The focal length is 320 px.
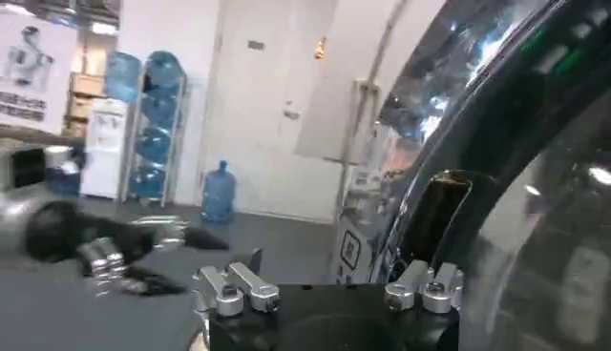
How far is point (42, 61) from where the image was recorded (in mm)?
1233

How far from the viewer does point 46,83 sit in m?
1.243
